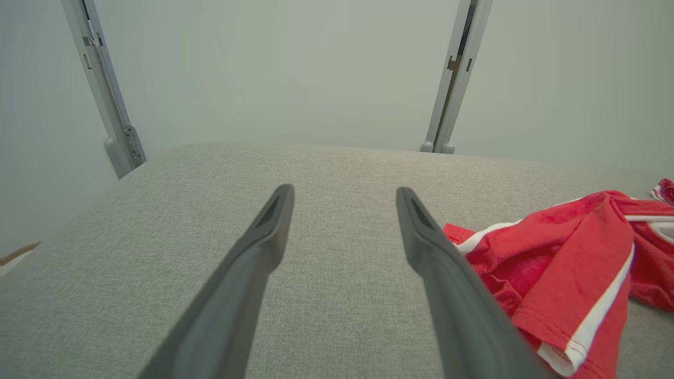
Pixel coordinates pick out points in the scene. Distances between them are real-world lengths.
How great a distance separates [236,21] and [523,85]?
827 mm

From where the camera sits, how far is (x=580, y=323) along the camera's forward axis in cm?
16.6

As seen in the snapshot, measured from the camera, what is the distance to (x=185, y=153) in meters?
0.424

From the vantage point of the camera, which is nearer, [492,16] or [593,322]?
[593,322]

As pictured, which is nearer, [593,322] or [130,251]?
[593,322]

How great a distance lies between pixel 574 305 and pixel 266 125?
79.8 centimetres

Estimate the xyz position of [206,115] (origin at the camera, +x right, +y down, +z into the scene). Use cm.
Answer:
(-40.9, -20.7, 79.7)

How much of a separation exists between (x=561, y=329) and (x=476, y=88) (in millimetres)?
737

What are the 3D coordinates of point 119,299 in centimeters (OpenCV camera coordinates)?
(-17.5, 9.6, 19.9)

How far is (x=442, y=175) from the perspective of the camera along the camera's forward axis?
1.266 feet

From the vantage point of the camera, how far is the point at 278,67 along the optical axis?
0.727 meters

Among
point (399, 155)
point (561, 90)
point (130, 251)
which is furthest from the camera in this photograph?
point (561, 90)

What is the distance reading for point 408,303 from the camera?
20.8 centimetres

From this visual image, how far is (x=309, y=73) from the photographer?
73.6cm

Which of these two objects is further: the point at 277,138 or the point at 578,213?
the point at 277,138

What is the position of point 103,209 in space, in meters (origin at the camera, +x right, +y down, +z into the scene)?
(-0.280, 0.035, 0.298)

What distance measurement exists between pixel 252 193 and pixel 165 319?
0.527 ft

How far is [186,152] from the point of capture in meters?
0.424

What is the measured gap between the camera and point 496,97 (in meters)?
0.756

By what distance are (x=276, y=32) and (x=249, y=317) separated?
76.5cm

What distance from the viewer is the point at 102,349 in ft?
0.553

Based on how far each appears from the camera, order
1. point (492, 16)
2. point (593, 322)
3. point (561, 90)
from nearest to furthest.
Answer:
point (593, 322)
point (492, 16)
point (561, 90)

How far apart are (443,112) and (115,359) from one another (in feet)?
2.881
